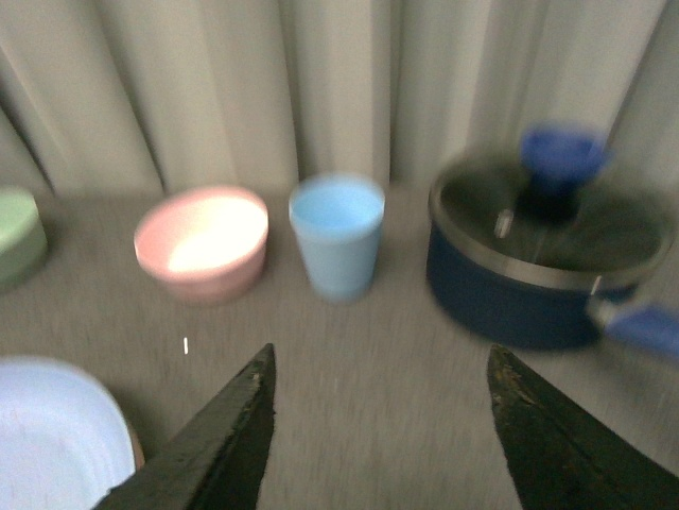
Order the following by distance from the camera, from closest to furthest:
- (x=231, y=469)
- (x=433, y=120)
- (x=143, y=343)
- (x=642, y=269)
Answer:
(x=231, y=469) < (x=642, y=269) < (x=143, y=343) < (x=433, y=120)

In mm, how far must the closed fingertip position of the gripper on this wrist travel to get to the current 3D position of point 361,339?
253

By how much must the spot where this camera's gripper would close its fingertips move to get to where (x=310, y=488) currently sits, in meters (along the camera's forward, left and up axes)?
(0.157, 0.026, -0.117)

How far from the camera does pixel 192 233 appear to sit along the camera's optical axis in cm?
43.2

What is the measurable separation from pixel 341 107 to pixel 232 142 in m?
0.127

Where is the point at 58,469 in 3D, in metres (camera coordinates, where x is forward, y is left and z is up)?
(0.265, 0.178, -0.132)

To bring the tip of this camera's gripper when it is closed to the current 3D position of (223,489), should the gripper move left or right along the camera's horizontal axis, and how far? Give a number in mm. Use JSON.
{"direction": "left", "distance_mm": 26}

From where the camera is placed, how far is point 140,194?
53.0cm

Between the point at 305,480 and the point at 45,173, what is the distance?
19.56 inches

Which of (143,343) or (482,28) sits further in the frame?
(482,28)

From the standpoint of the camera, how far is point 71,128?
0.453m

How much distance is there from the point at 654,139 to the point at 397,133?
300 mm

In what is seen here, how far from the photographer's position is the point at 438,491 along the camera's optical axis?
0.253 meters

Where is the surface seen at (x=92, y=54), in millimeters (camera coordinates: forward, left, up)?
(407, 240, 200)

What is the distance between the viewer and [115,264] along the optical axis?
0.442m

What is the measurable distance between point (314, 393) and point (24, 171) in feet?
1.486

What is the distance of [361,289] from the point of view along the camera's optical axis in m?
0.376

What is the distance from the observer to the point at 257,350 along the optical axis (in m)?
0.347

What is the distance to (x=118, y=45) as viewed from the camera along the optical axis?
0.424 meters

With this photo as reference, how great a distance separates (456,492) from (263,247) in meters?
0.243

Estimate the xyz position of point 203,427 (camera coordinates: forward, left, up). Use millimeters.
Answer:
(72, 23, -29)

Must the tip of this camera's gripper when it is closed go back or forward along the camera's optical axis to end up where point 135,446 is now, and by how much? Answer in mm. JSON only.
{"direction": "forward", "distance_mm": 147}

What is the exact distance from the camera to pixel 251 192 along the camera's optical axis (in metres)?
0.521

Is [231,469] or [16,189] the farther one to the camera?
[16,189]

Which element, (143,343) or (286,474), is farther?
(143,343)

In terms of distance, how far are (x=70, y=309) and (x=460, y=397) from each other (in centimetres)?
35.8

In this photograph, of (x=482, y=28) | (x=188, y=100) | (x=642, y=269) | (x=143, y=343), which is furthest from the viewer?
(x=188, y=100)
